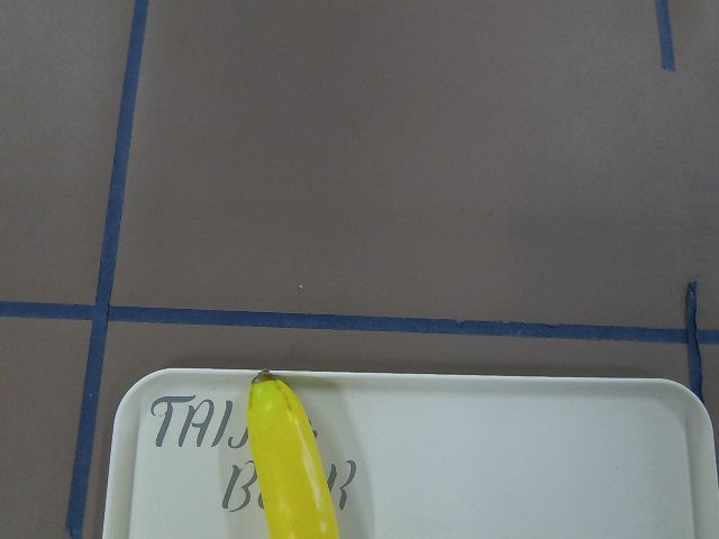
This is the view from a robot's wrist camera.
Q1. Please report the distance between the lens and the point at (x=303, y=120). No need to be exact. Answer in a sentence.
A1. Looking through the camera, the point at (x=303, y=120) is about 37 centimeters away.

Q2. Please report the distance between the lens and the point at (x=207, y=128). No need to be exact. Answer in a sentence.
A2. Looking through the camera, the point at (x=207, y=128) is about 37 centimeters away.

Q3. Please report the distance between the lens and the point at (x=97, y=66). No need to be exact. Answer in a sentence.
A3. Looking through the camera, the point at (x=97, y=66) is about 37 centimeters away.

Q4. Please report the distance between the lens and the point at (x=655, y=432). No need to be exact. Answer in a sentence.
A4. Looking through the camera, the point at (x=655, y=432) is about 35 centimeters away.

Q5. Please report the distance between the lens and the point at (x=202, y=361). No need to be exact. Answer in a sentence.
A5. Looking through the camera, the point at (x=202, y=361) is about 34 centimeters away.

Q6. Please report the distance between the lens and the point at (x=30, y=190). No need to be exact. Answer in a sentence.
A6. Looking through the camera, the point at (x=30, y=190) is about 35 centimeters away.

